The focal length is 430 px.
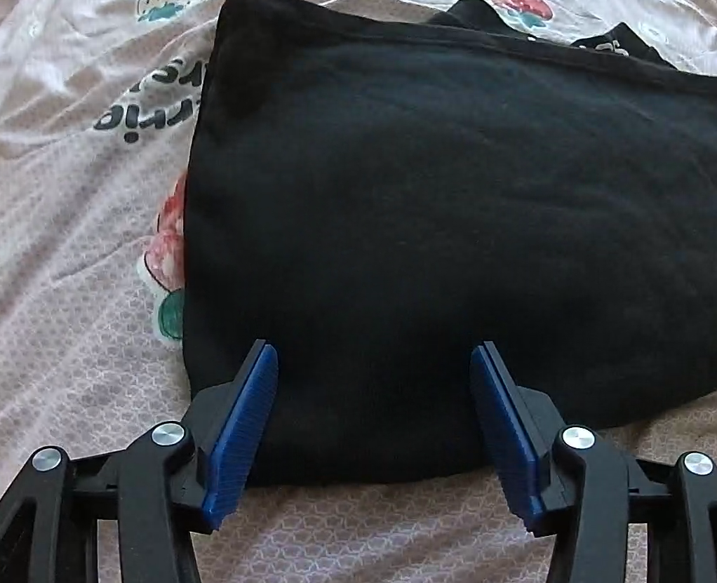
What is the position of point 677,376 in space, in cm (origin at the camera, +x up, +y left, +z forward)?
(-3.3, -11.2, 12.1)

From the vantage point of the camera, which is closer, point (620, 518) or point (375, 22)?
point (620, 518)

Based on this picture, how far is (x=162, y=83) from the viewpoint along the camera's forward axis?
19.6cm

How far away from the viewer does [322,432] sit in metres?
0.11

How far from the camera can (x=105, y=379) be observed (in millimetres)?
122

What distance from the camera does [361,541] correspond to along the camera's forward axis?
0.355 feet

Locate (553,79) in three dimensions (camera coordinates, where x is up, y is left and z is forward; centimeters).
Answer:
(11.2, -10.6, 19.5)

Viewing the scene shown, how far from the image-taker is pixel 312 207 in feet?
0.46

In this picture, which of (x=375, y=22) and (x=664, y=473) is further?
(x=375, y=22)

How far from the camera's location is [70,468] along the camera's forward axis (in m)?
0.07

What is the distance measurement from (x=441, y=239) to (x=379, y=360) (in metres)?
0.04

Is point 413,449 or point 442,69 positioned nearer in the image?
point 413,449

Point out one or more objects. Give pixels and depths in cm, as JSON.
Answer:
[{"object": "folded black garment", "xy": [476, 237], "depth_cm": 13.3}]

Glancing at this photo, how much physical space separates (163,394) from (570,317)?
130 mm

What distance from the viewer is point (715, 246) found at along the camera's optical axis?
140 mm

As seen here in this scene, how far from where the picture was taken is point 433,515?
11.2 centimetres

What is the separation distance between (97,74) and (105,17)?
3.78 inches
